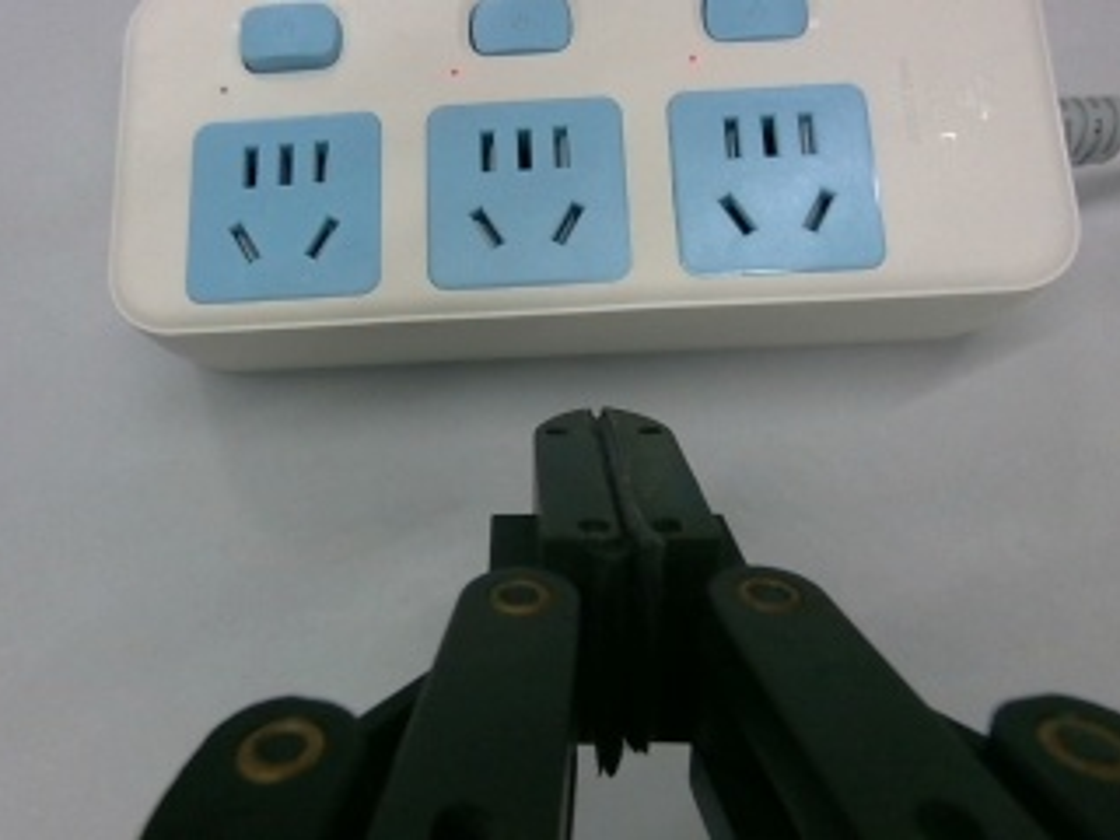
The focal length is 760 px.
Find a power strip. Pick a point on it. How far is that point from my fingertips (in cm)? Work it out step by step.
Where the fingertips would meet: at (600, 470), depth ≈ 11.4 cm
Power strip: at (460, 180), depth ≈ 13.1 cm
Ahead = object depth - fingertip depth = 13.1 - 11.4 = 1.7 cm
Right of the fingertips ≈ -2.3 cm
Down from the fingertips ≈ -4.9 cm
Distance = sqrt(ahead^2 + right^2 + down^2) = sqrt(1.7^2 + (-2.3)^2 + (-4.9)^2) = 5.7 cm
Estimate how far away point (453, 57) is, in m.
0.136
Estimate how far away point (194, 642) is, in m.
0.148
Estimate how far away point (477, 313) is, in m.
0.128
